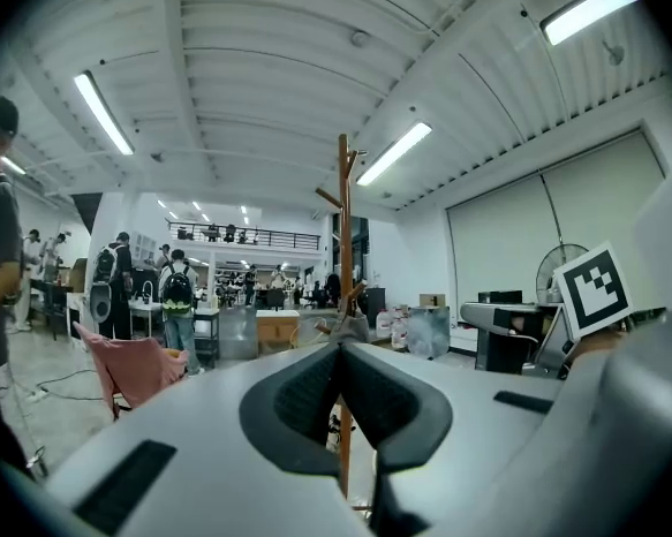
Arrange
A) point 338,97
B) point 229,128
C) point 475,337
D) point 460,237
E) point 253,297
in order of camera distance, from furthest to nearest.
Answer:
point 253,297 → point 460,237 → point 475,337 → point 229,128 → point 338,97

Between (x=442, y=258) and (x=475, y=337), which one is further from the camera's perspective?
(x=442, y=258)

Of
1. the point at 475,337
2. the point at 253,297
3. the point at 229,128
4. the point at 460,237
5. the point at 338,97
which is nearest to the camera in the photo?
the point at 338,97

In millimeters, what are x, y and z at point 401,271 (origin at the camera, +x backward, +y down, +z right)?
(-4310, 84, 1689)

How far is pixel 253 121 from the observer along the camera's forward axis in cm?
162.9

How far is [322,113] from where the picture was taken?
1.609 m

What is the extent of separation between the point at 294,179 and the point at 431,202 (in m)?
2.921

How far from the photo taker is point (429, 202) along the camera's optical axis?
342.3 cm

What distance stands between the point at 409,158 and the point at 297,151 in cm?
175.8

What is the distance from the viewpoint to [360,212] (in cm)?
400.4

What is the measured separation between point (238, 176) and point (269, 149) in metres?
1.008

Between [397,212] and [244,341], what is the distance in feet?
15.209

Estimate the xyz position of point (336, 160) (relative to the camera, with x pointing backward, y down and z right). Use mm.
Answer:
(-2490, -1720, -8)

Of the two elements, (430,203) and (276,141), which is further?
(430,203)

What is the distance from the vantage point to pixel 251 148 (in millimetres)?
2090

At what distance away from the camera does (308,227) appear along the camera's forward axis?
25.908 feet

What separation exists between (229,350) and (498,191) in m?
5.672

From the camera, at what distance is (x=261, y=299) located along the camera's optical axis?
24.214 ft

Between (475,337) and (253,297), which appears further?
(253,297)

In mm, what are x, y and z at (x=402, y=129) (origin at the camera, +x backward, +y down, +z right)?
(-1791, -1807, 866)

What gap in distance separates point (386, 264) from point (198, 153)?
4.832 metres

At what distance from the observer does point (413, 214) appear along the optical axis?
3892 mm

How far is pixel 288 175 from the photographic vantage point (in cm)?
287.0
